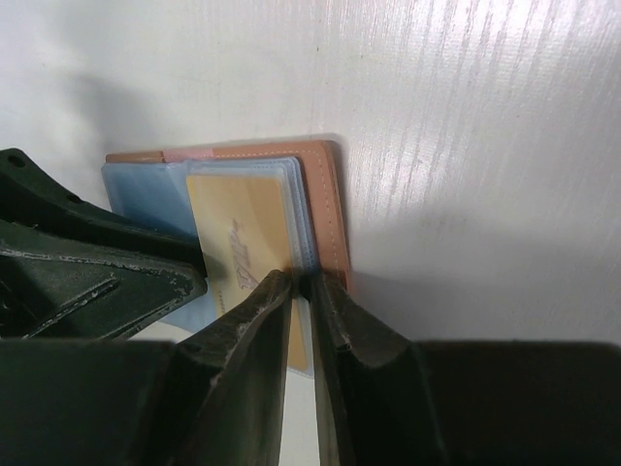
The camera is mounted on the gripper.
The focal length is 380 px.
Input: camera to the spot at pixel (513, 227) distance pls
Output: about 10.5 cm
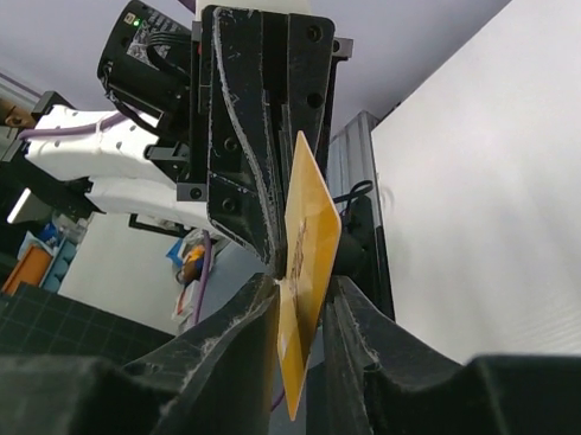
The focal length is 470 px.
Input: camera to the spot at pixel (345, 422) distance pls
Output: about 7.2 cm
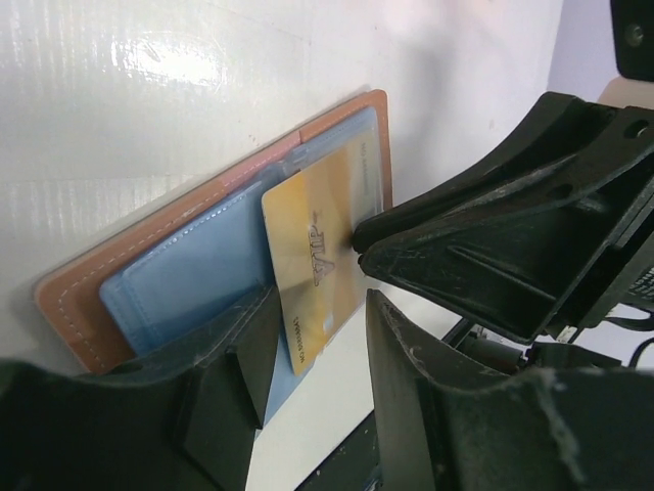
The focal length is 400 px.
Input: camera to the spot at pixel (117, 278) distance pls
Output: about 10.3 cm
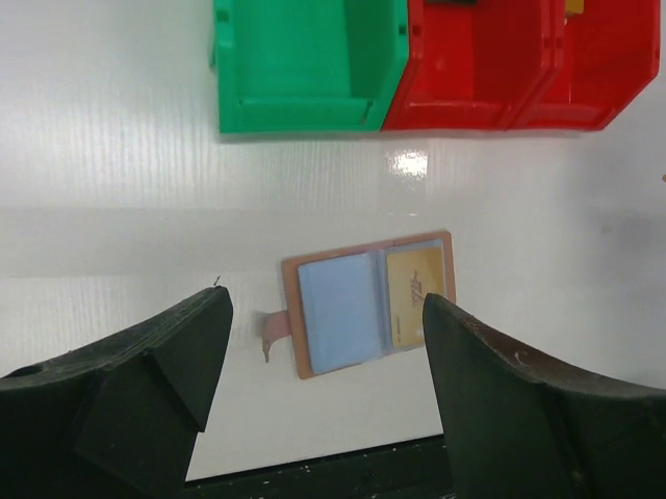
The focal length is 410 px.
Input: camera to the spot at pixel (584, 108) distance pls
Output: about 36.3 cm
